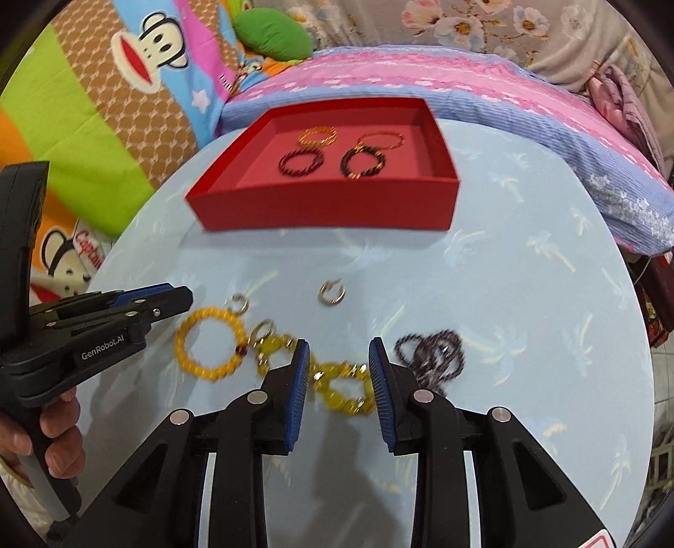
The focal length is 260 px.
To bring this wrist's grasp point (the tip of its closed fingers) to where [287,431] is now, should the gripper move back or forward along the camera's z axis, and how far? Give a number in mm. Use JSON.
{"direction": "back", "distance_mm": 64}

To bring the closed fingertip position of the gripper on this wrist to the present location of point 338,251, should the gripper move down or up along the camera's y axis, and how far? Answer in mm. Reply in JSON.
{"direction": "up", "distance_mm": 62}

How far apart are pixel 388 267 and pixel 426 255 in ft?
0.105

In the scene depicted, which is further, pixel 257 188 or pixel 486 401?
pixel 257 188

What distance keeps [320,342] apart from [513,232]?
0.188 metres

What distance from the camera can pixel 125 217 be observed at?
1.026 feet

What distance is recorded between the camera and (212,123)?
444 millimetres

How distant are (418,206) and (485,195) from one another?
3.92 inches

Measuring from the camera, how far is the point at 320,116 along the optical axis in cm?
34.0

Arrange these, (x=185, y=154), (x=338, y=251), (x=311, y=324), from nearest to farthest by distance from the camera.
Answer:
1. (x=311, y=324)
2. (x=338, y=251)
3. (x=185, y=154)

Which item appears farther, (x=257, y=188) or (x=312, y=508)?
(x=257, y=188)

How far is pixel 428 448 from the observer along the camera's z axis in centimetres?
5.6

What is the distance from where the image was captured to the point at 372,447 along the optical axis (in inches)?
4.88

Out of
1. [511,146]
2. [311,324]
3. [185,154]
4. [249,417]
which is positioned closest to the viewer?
[249,417]

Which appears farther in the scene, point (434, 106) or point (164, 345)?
point (434, 106)

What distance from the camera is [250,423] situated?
2.49 inches

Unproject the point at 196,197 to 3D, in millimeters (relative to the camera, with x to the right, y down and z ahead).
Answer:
(-130, -79, 204)

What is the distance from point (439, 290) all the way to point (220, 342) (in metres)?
0.162

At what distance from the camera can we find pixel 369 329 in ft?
0.543

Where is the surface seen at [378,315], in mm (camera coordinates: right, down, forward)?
(26, 21, 170)

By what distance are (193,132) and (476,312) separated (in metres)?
0.548

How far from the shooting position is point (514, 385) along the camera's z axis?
0.415 ft

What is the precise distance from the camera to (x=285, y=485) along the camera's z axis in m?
0.116

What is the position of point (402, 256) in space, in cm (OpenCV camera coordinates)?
(4.9, -2.1, 19.4)

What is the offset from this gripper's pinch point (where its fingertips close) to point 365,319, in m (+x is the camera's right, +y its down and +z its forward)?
(0.016, -0.013, 0.041)

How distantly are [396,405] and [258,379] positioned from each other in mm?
109

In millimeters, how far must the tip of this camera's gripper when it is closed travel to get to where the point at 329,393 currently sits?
31
